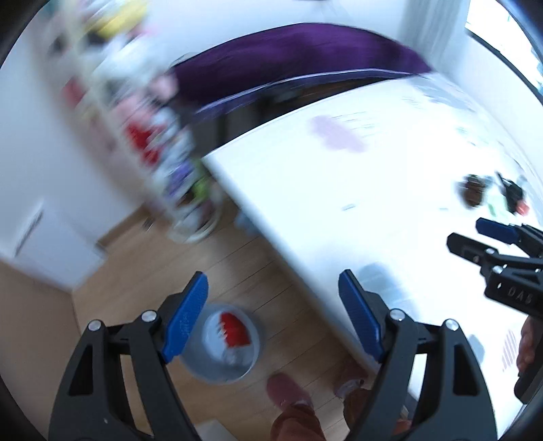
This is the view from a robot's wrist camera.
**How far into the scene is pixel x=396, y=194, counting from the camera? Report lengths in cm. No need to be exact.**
36

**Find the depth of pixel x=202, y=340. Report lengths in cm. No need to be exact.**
63

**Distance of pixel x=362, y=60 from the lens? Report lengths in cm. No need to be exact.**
55

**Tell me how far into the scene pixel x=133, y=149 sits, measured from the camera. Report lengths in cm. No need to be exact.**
39

